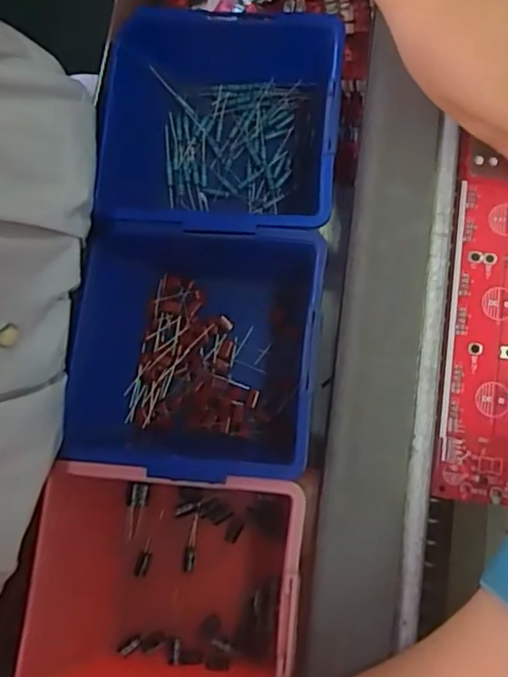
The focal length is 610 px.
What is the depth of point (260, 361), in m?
0.288
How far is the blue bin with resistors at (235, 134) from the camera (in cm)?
34.2
